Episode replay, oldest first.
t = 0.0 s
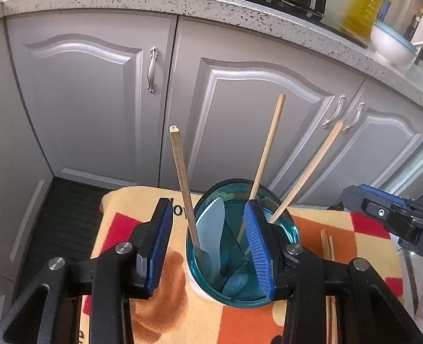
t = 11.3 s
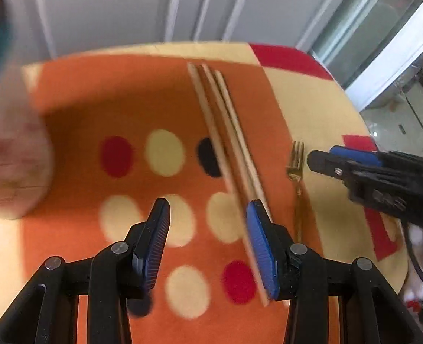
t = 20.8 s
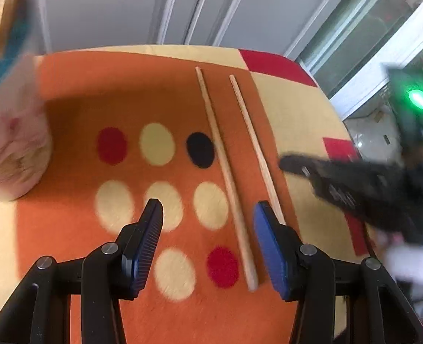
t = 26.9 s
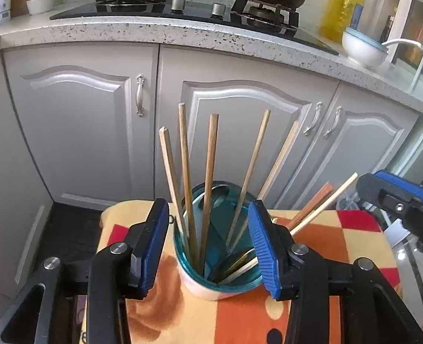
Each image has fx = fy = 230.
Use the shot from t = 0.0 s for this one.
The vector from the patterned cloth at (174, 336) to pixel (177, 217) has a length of 0.179 meters.
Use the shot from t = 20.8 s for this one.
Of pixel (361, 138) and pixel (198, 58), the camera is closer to pixel (198, 58).
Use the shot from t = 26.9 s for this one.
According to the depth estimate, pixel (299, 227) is 0.225 meters from the camera.
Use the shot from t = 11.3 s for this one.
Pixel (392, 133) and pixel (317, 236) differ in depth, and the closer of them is pixel (317, 236).
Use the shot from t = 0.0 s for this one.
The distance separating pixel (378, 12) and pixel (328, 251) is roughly 0.880 meters.
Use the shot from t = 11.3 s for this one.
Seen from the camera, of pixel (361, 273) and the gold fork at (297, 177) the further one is the gold fork at (297, 177).
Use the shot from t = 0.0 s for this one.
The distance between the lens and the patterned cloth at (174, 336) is 0.235 meters.
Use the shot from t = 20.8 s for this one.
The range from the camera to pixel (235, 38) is 0.560 meters.
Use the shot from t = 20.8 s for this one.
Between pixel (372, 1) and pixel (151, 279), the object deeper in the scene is pixel (372, 1).
